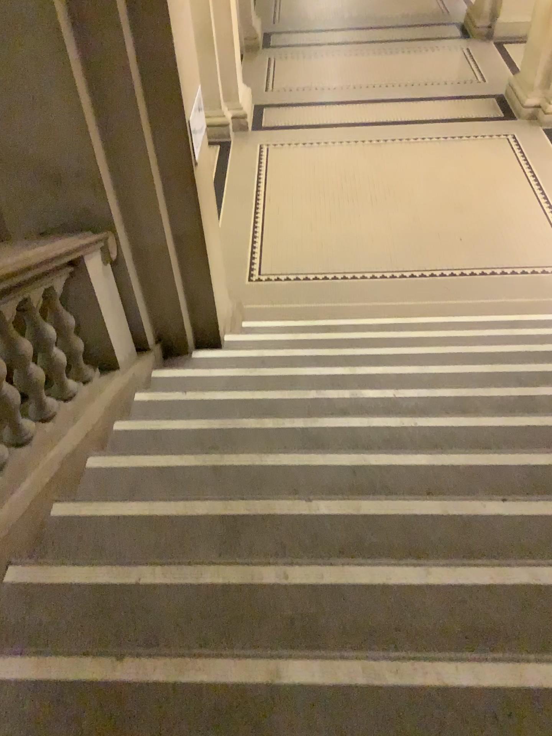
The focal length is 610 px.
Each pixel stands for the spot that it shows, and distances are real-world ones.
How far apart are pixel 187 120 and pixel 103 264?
871mm

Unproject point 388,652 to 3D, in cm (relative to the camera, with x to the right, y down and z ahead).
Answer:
(29, 74, 153)

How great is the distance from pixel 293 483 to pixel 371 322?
2.35 metres

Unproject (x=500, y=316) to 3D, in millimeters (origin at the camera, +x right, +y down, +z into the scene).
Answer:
(1656, -323, 4461)

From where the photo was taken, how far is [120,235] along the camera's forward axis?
303 centimetres

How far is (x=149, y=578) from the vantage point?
178 cm

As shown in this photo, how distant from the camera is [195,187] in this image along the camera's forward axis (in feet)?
11.0

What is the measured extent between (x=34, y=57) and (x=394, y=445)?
213 cm

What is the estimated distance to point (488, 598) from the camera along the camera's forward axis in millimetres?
1682

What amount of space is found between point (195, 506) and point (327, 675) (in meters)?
0.86

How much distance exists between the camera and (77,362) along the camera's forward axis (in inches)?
110

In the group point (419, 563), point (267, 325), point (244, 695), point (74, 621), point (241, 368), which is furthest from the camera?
point (267, 325)

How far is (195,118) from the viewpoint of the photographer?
326 centimetres

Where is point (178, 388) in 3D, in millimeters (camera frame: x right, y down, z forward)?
(-515, 149, 3240)

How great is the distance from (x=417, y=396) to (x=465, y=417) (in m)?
0.32

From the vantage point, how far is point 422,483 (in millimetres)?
2230

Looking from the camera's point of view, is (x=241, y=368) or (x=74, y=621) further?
(x=241, y=368)

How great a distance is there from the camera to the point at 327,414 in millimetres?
2906

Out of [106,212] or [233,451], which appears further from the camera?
[106,212]

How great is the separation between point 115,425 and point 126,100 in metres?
1.48

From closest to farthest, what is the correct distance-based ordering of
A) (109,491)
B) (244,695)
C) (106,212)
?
(244,695) < (109,491) < (106,212)

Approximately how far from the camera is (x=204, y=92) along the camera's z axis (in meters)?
3.29
